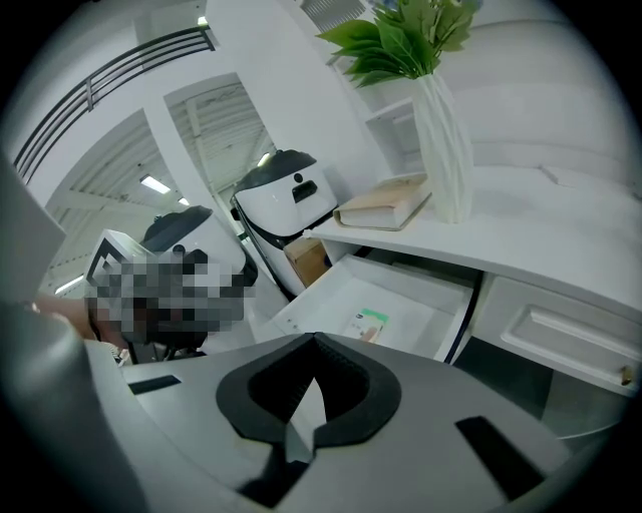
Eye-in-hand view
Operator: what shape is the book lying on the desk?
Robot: a flat rectangular block
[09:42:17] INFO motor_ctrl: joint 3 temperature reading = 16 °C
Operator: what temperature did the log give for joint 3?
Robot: the log gave 16 °C for joint 3.
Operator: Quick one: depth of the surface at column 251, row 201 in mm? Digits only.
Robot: 734
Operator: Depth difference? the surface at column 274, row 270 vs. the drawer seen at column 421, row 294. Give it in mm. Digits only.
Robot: 743
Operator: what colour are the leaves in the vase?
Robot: the leaves are green.
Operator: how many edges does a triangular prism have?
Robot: nine edges
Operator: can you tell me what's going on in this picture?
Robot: a fisheye view from a gripper shows a white desk with an open drawer holding a small green and white item, with a vase of greenery and a book on top and white and black machines behind.
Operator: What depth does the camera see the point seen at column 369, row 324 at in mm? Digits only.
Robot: 310
